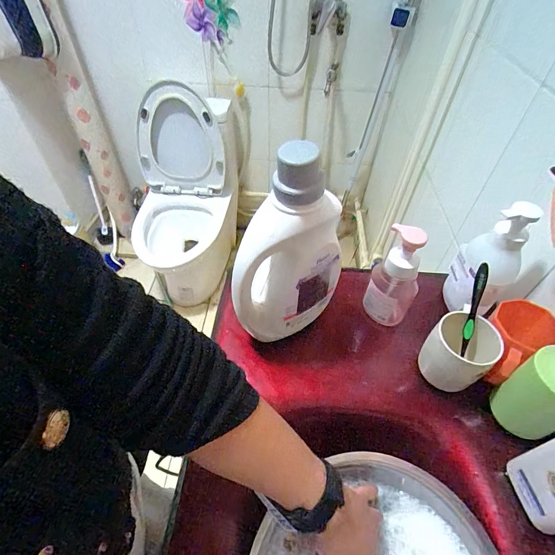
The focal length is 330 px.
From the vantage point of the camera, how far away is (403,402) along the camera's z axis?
1.674 feet

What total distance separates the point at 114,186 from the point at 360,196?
118.9cm

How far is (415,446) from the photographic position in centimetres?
47.9

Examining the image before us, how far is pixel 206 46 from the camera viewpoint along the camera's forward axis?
1.177 meters

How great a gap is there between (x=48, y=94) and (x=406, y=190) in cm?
139.9

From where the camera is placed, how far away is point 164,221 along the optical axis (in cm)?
151.9

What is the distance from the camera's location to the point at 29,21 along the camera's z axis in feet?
3.218

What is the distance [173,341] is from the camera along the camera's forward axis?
27.2cm

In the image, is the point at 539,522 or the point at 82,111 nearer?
the point at 539,522

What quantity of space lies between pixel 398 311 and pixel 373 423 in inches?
7.27

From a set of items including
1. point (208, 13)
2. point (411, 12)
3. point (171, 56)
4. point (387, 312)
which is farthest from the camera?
point (171, 56)

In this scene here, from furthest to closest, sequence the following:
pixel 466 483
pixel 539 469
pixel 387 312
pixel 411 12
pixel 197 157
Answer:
pixel 197 157
pixel 411 12
pixel 387 312
pixel 466 483
pixel 539 469

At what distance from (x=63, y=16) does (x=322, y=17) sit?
0.886m

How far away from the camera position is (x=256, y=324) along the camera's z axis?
500mm

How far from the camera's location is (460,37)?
84.0cm

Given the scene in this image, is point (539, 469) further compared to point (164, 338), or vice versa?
point (539, 469)

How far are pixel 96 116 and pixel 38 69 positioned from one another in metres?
0.223

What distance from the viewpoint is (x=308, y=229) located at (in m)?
0.392

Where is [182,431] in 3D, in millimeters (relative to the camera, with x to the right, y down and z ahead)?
(-77, 126, 273)

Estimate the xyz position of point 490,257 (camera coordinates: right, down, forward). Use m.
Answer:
(0.316, -0.029, 0.495)

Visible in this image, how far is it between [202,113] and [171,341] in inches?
46.56

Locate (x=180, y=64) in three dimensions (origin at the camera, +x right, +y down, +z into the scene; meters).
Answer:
(-0.360, -0.792, 1.242)

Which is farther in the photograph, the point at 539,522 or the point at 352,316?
the point at 352,316
